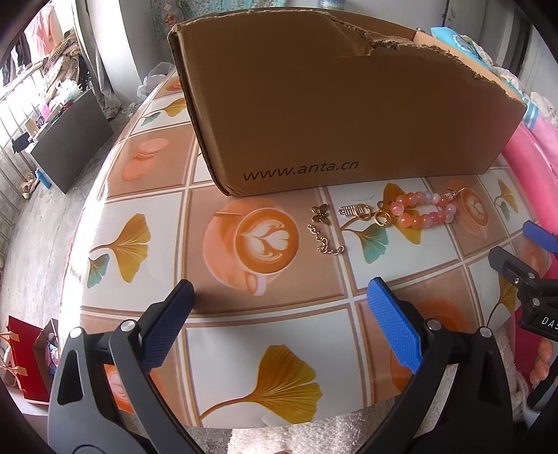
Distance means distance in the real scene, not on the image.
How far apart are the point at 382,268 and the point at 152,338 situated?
127 mm

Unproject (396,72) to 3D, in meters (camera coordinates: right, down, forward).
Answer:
(0.056, -0.072, 0.073)

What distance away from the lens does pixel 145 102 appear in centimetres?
24.6

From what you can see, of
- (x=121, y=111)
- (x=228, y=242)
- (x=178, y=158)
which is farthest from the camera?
(x=121, y=111)

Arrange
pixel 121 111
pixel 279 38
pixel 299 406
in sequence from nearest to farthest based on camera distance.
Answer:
pixel 279 38, pixel 299 406, pixel 121 111

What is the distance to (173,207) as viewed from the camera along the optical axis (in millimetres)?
143

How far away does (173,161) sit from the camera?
169mm

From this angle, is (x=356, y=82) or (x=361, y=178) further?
(x=361, y=178)

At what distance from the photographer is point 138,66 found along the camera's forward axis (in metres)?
1.008

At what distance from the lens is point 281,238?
0.132 m

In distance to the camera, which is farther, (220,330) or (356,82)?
(220,330)

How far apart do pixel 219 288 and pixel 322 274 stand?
0.195ft

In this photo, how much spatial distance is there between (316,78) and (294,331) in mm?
123

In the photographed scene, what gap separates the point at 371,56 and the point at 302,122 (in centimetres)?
5.0

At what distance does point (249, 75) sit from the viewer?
0.241ft

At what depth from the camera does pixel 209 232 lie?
5.27 inches

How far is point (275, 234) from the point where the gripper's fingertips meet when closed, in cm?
2.7

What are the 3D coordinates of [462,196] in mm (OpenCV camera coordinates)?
(175, -25, 149)

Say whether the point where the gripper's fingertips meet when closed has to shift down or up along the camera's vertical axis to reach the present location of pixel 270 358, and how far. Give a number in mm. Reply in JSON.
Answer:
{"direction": "down", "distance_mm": 36}

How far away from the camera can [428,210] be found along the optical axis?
0.464 ft

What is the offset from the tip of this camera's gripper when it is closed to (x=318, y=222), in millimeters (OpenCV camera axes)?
(25, -34, 6)

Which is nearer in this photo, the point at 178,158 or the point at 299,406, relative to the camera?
the point at 299,406

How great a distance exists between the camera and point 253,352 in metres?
0.097

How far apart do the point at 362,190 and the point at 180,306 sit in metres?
0.140

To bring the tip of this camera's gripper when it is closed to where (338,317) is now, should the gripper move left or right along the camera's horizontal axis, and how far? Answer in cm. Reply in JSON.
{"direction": "right", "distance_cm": 3.2}

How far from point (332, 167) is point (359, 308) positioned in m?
0.089

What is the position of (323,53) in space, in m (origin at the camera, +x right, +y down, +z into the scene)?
(0.018, -0.069, 0.067)
